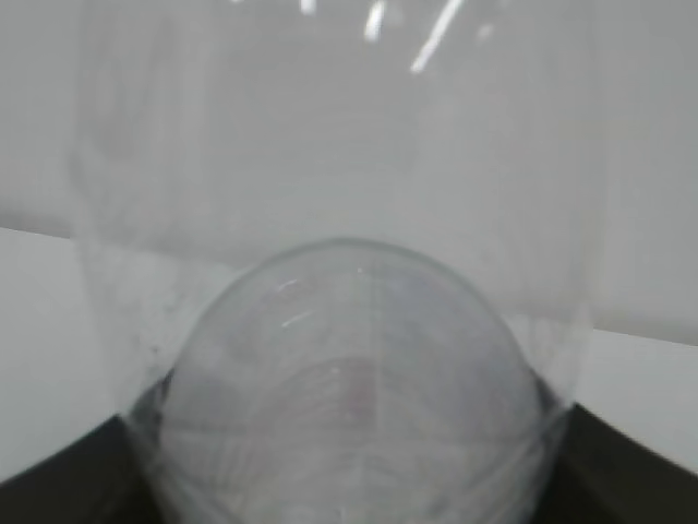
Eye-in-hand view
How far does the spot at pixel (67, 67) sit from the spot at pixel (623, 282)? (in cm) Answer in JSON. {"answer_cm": 34.2}
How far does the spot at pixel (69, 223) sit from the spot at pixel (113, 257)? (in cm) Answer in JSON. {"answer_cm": 6.3}
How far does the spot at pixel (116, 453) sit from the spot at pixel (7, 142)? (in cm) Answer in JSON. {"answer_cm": 34.7}
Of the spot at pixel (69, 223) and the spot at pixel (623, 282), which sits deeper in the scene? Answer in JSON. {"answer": "spot at pixel (69, 223)"}
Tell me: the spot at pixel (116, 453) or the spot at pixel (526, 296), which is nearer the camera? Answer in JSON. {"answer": "spot at pixel (116, 453)"}
